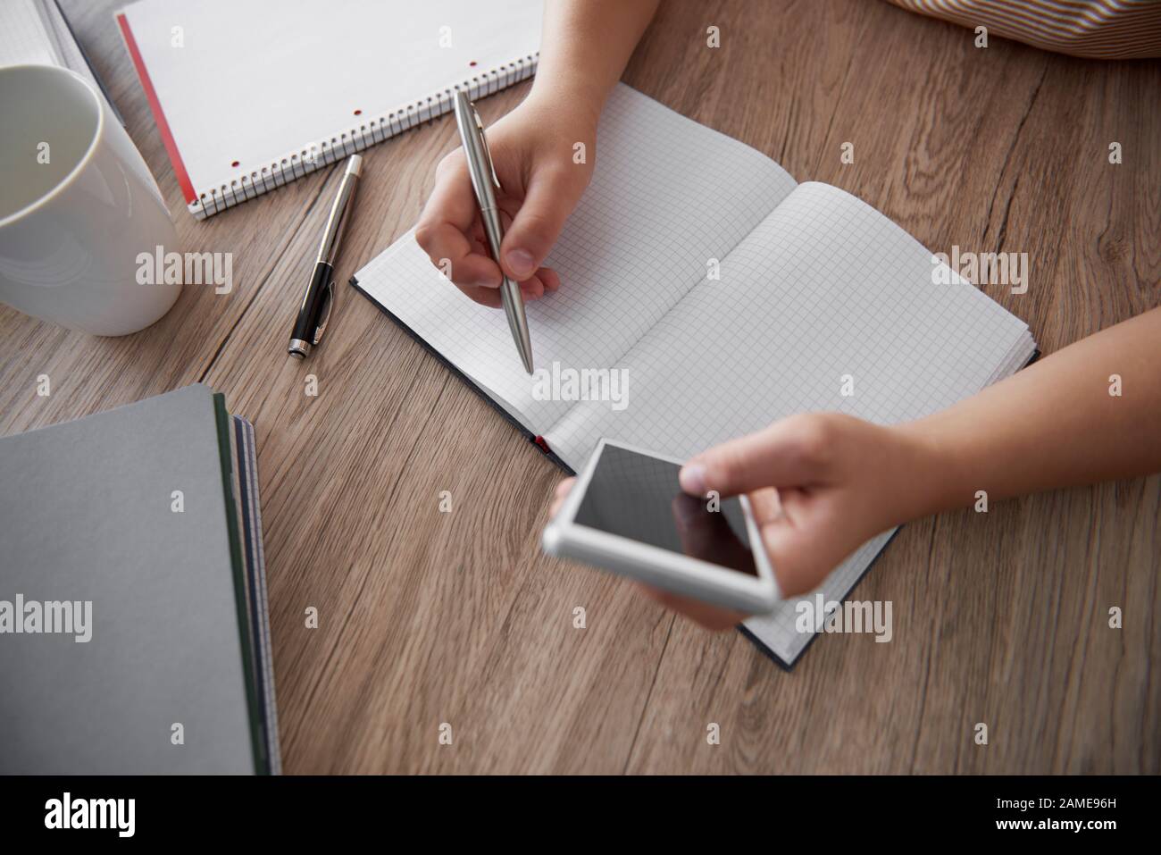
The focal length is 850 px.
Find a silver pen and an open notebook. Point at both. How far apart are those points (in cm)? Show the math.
Silver pen: pixel (490, 215), depth ≈ 39.3 cm
Open notebook: pixel (724, 327), depth ≈ 39.6 cm
Offset across the image ≈ 12.1 cm
Depth offset = 39.6 − 39.3 = 0.3 cm
Straight-line distance = √(offset across the image² + depth offset²) = √(12.1² + 0.3²) = 12.1 cm
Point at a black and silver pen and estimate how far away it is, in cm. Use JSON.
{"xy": [324, 269], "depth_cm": 41.8}
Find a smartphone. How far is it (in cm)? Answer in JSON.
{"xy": [662, 532], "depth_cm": 29.6}
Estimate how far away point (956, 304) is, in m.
0.401
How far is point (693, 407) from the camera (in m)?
0.381
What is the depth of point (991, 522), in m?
0.367
